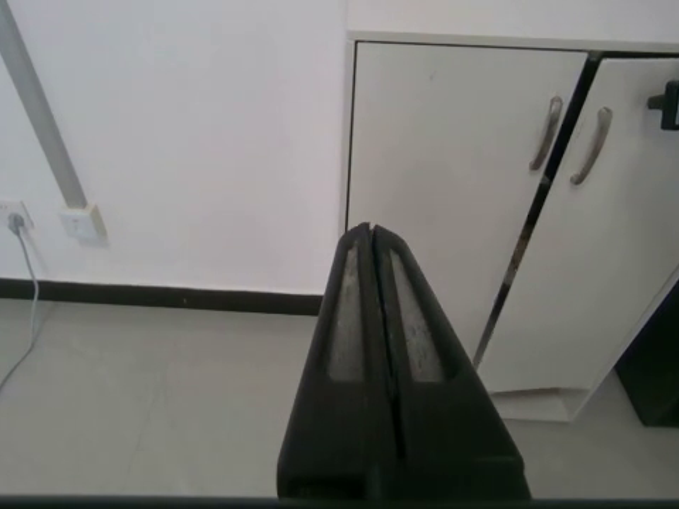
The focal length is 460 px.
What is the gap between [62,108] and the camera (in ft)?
2.488

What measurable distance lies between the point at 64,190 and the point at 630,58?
874 millimetres

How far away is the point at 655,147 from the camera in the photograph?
49.9cm

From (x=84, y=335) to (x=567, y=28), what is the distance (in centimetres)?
102.3

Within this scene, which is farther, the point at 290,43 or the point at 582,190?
the point at 290,43

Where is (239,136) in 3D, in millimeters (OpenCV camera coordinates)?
(-167, -197, 781)

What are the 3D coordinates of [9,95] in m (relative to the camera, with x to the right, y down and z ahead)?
(-0.534, -0.257, 0.748)

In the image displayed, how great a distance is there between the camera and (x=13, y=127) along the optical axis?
0.786 metres

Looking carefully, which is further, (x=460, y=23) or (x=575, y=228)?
(x=575, y=228)

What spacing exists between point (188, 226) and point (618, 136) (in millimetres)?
724

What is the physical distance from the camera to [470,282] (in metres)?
0.642

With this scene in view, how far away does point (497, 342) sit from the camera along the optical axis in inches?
28.76

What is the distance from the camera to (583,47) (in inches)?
17.05

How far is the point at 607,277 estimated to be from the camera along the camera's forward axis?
62.5cm

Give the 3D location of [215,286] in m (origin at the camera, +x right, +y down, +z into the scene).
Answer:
(-0.270, 0.070, 1.016)

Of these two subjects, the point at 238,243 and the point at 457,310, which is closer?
the point at 457,310

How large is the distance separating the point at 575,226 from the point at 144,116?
2.173ft

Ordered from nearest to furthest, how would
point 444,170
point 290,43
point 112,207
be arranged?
point 444,170 → point 290,43 → point 112,207

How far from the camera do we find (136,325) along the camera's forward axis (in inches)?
40.09

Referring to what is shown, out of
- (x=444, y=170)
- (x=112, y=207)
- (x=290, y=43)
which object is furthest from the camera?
(x=112, y=207)

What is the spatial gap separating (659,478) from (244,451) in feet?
2.451

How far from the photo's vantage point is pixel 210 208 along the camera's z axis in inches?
34.64

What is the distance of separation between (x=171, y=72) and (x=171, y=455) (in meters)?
0.646
